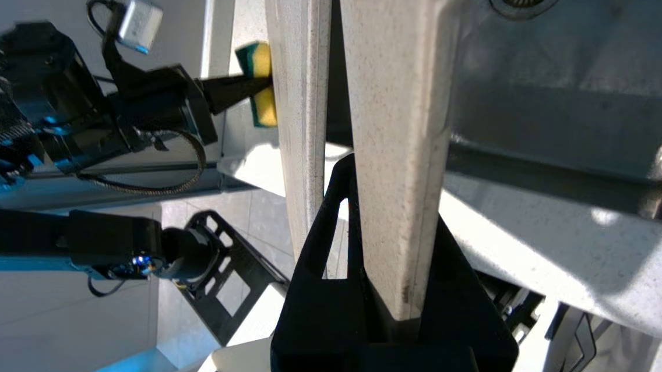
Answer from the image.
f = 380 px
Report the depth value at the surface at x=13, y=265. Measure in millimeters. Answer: 447 millimeters
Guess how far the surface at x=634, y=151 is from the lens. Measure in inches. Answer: 19.3 inches
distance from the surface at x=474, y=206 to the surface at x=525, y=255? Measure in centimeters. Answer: 7.1 centimeters
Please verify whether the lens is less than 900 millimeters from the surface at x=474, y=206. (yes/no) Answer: yes
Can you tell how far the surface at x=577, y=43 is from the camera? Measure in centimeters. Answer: 51.2 centimeters
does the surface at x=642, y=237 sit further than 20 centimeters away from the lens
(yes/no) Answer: yes
